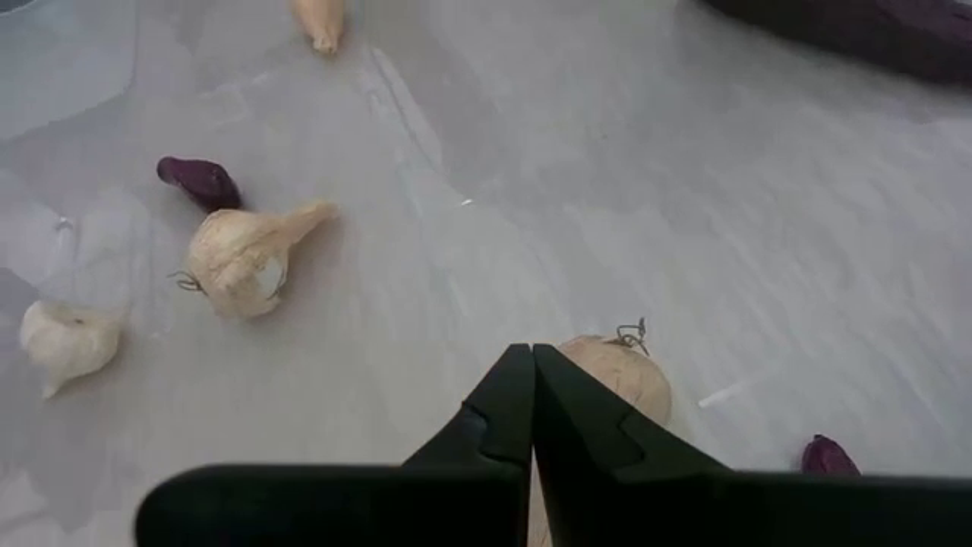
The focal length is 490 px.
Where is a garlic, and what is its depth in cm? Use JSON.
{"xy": [69, 335], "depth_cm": 20.0}
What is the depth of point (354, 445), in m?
0.179
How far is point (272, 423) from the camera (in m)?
0.190
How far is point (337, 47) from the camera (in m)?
0.321
